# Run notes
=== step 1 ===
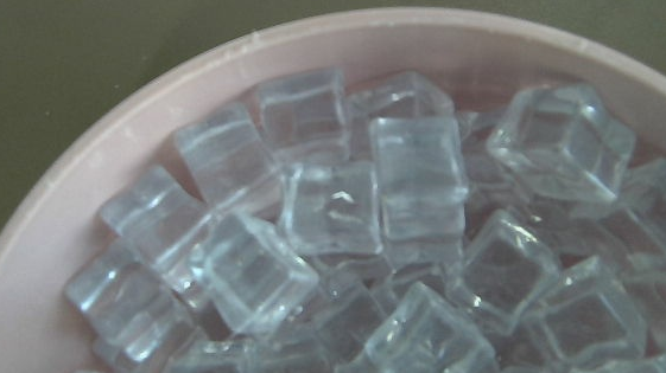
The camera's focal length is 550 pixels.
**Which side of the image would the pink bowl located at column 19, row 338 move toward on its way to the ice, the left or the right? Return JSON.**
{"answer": "right"}

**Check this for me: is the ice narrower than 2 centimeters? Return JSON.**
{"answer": false}

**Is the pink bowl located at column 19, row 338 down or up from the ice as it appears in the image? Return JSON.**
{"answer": "down"}

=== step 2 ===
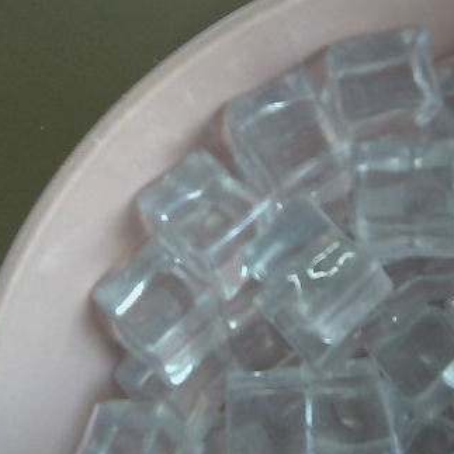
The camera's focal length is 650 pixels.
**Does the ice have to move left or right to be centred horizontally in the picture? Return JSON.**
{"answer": "left"}

